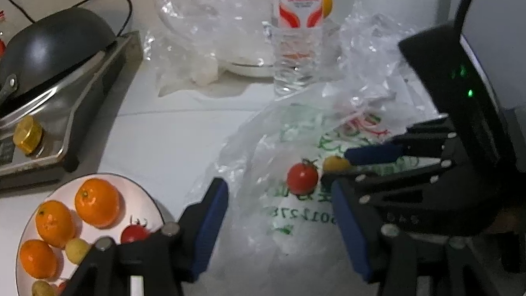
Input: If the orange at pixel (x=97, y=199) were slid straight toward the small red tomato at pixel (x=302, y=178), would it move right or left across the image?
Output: right
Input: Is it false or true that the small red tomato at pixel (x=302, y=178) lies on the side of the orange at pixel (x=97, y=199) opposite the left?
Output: true
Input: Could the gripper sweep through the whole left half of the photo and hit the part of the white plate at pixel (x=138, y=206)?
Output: yes
